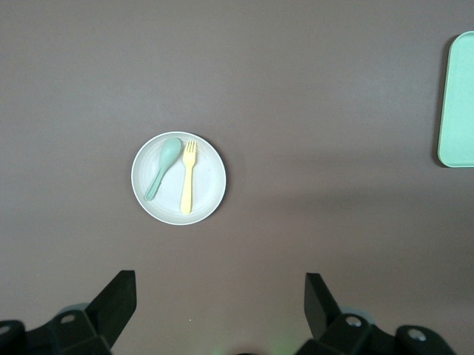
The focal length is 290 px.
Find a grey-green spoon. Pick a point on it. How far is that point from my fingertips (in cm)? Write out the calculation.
Where the fingertips would meet: pixel (221, 289), depth ≈ 16.4 cm
Grey-green spoon: pixel (172, 147), depth ≈ 59.0 cm
Ahead = object depth - fingertip depth = 59.0 - 16.4 = 42.6 cm
Right of the fingertips ≈ -12.8 cm
Down from the fingertips ≈ -13.0 cm
Distance = sqrt(ahead^2 + right^2 + down^2) = sqrt(42.6^2 + (-12.8)^2 + (-13.0)^2) = 46.3 cm
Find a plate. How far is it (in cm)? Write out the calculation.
Pixel: (209, 170)
Edge pixels: (131, 178), (225, 178)
Apparent size = 225 - 131 = 94 px
Actual size ≈ 19.9 cm
Depth = focal length * actual size / apparent size = 290 * 19.9 / 94 = 61.4 cm
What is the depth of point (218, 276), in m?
0.66
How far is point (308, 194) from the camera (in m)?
0.62
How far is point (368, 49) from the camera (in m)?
0.57
